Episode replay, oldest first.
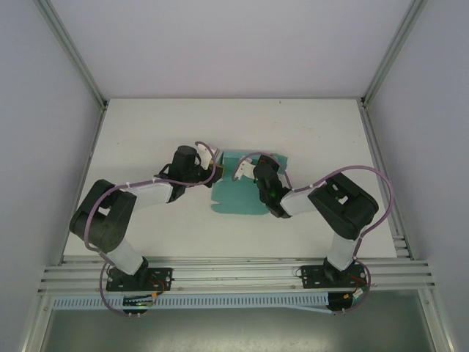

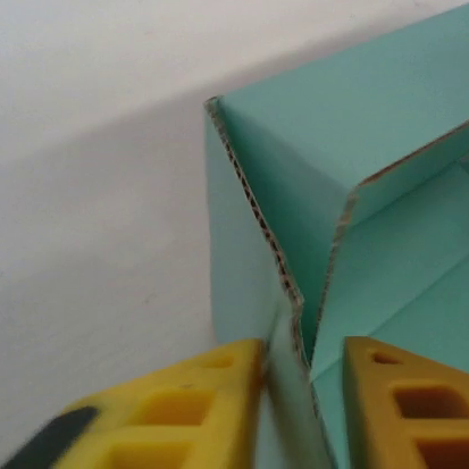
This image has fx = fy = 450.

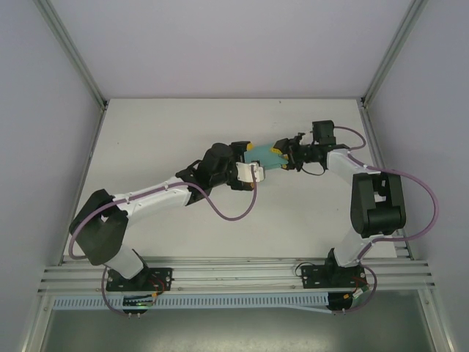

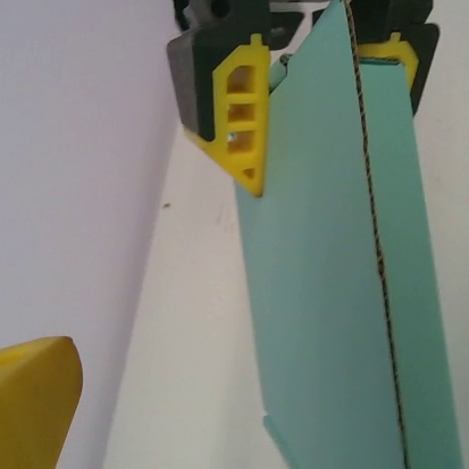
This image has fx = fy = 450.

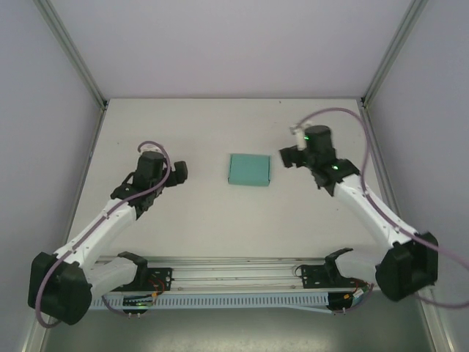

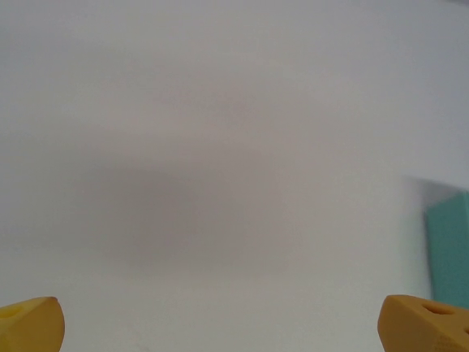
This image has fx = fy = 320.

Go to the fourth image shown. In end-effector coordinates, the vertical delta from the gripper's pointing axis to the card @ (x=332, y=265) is 6 mm up.
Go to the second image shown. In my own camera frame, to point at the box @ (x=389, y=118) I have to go up.
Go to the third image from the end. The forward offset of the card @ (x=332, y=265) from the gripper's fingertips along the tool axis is 27 mm.
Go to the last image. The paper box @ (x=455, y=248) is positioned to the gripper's right.
